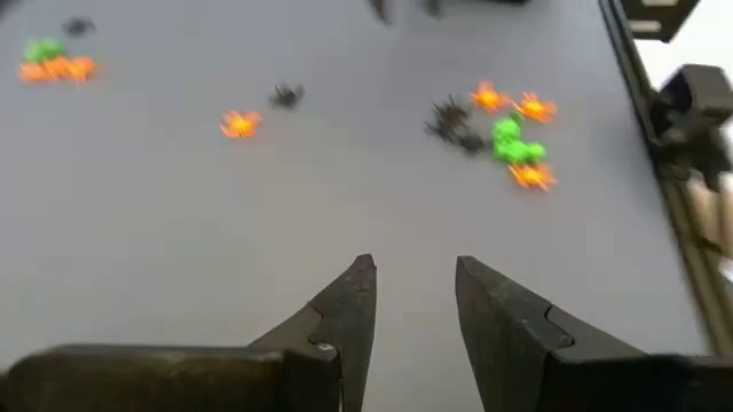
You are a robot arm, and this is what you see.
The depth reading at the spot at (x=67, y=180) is 305 millimetres.
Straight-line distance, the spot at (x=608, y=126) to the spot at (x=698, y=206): 88 millimetres.
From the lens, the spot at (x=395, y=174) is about 289 millimetres away.
